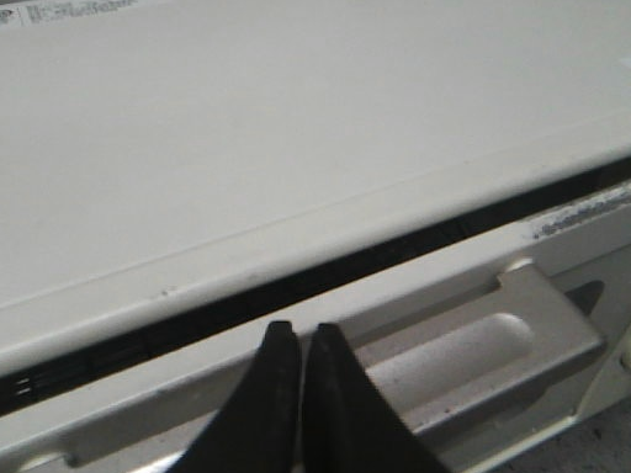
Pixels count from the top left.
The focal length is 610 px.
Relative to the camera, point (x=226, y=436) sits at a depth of 7.7 cm.
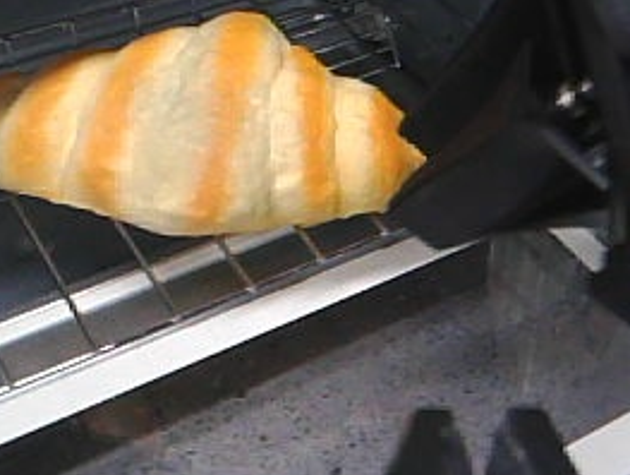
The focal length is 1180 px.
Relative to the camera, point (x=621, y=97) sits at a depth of 23.7 cm.
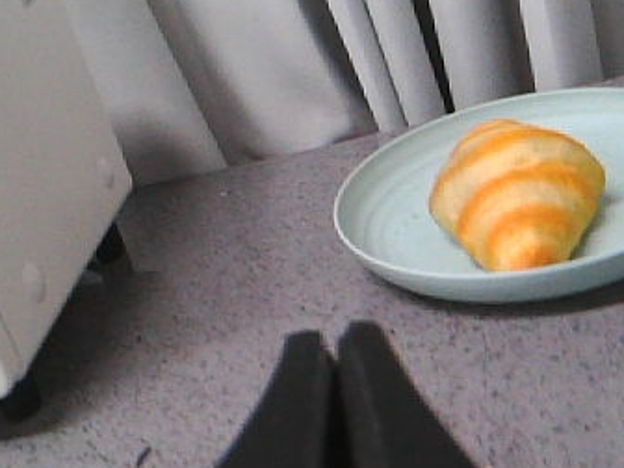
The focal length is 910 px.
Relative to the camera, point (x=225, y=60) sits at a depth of 64.6 cm.
